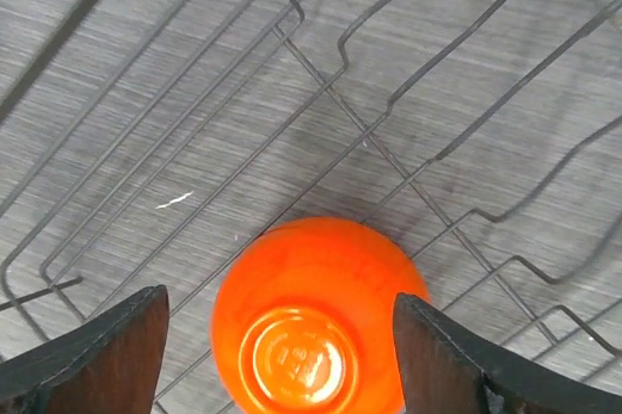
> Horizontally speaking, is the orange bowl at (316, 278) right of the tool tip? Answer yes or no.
yes
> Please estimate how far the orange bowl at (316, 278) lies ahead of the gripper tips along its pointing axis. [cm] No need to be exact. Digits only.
4
